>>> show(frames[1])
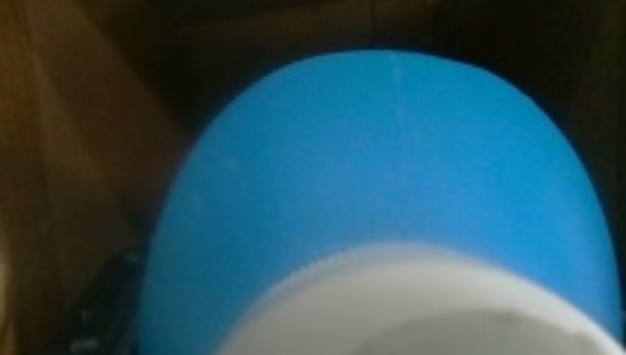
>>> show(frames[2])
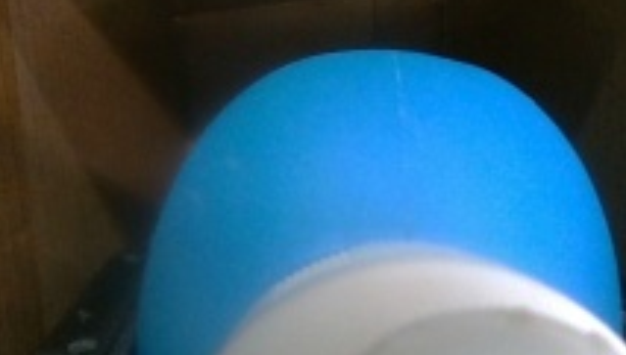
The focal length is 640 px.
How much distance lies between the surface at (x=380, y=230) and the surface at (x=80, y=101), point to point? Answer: ~6.5cm
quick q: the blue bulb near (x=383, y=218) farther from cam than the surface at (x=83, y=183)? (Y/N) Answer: N
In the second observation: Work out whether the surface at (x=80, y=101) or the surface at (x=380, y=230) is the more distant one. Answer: That would be the surface at (x=80, y=101).
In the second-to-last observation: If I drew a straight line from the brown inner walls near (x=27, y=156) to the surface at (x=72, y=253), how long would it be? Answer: Approximately 1.7cm.
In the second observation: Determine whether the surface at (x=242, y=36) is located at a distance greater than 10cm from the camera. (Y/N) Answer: Y
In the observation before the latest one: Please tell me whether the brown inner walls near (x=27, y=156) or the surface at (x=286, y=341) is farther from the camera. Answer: The brown inner walls near (x=27, y=156) is farther.
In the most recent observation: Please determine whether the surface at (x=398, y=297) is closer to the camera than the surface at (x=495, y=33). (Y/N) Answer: Y
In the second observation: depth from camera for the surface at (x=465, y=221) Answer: About 7.4cm.
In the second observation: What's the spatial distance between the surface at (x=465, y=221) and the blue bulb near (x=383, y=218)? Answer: Looks like 1.0cm.
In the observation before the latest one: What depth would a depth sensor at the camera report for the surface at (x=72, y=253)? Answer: The camera is 8.9cm from the surface at (x=72, y=253).
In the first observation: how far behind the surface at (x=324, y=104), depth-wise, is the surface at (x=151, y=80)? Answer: Around 9.5cm deeper.
